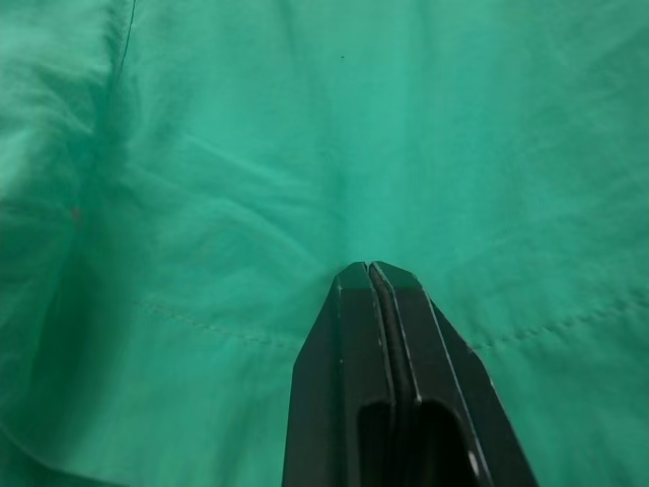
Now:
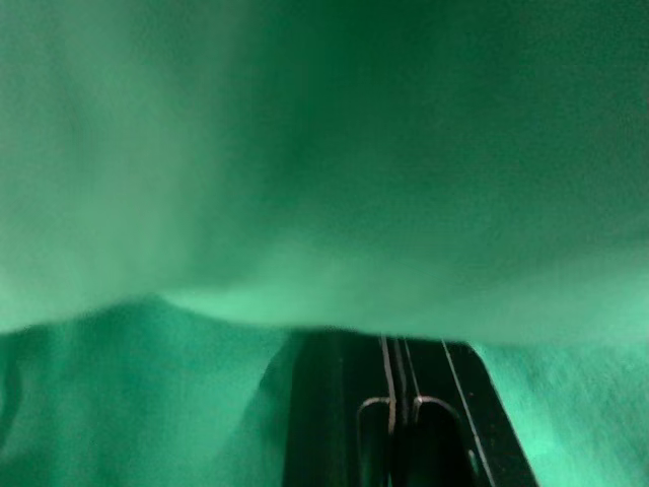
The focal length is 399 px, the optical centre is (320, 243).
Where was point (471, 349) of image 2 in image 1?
on the gripper
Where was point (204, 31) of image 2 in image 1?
out of view
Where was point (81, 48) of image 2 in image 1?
out of view
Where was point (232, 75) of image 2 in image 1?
out of view
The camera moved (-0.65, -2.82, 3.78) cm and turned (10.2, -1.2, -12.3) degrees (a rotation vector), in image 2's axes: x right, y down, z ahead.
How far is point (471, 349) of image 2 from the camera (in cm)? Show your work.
In image 1: it moves with the camera, so can't triangulate
Depth by eye ≈ 7.0 cm
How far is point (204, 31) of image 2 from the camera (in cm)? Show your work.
In image 1: out of view, so can't triangulate
Depth by eye ≈ 4.9 cm
